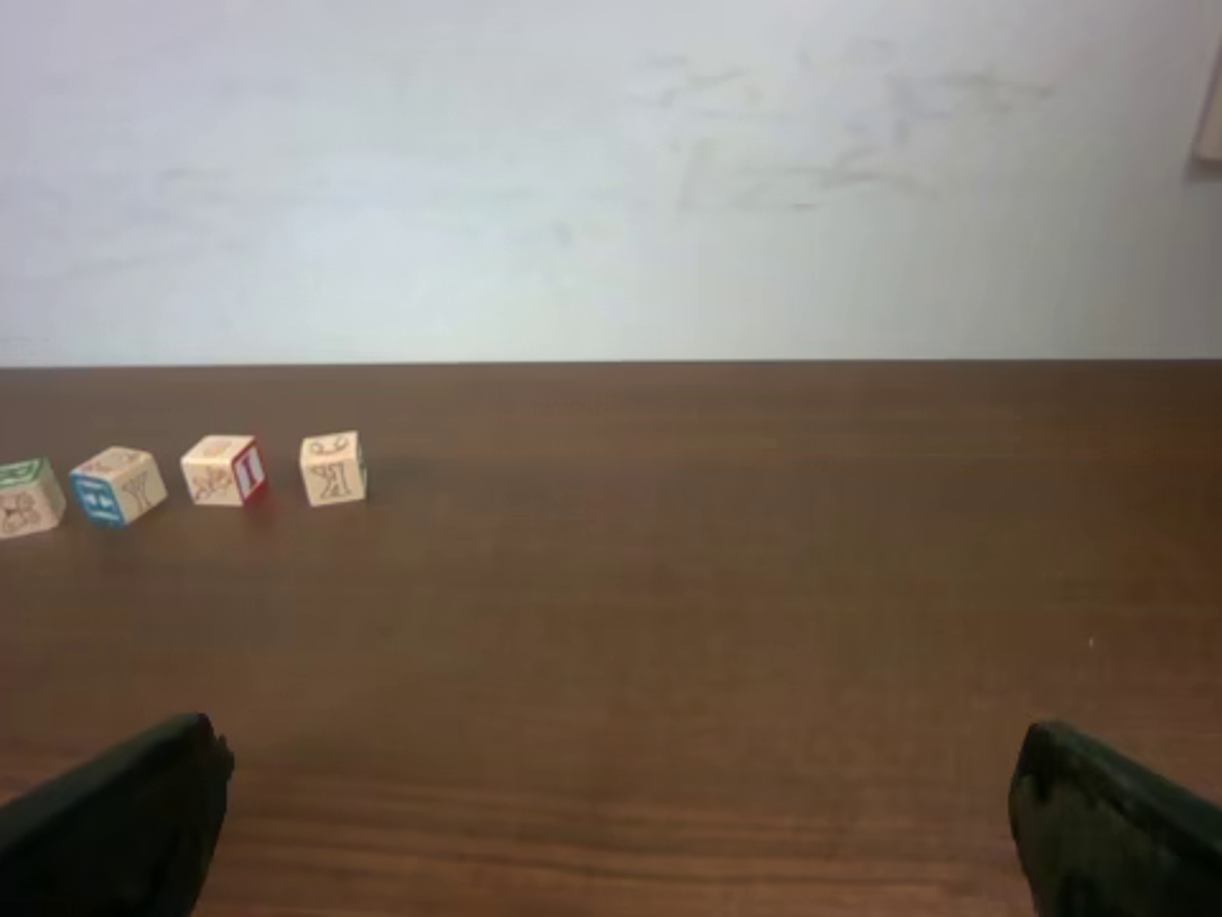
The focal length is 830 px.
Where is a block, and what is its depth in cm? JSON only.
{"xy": [19, 495], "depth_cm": 44.0}
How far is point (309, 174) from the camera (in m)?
0.575
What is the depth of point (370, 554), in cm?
42.3
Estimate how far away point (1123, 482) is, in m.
0.456
